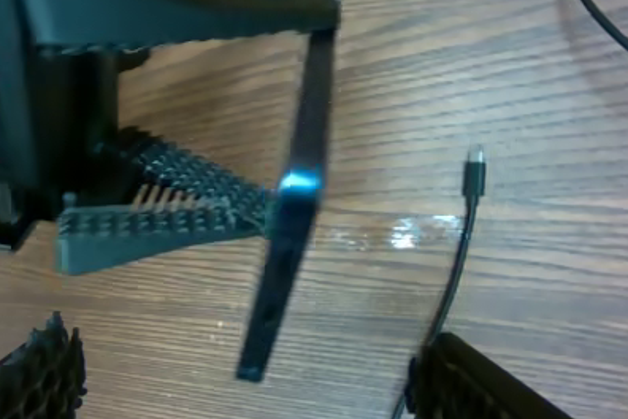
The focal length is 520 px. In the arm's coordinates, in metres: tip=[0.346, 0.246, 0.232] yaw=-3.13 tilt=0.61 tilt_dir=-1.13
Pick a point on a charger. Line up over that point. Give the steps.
Charger: at (465, 227)
Spot straight below the gripper: (368, 267)
Offset right in the image: about 0.058 m
Offset up in the image: about 0.025 m
Image right, in the arm's axes = (cos(yaw), sin(yaw)) = (cos(-3.13), sin(-3.13)) = (-1.000, -0.012)
Image up, in the arm's axes = (-sin(yaw), cos(yaw)) = (0.012, -1.000)
Move = offset right * image right + offset up * image up = 0.058 * (-1.000, -0.012) + 0.025 * (0.012, -1.000) = (-0.058, -0.026) m
Goal = tip + move = (0.346, 0.246) + (-0.058, -0.026) = (0.288, 0.220) m
Length of the move = sqrt((-0.058)^2 + (-0.026)^2) = 0.064 m
Lined up before moving (within 0.02 m)? 0.064 >= 0.02, so no
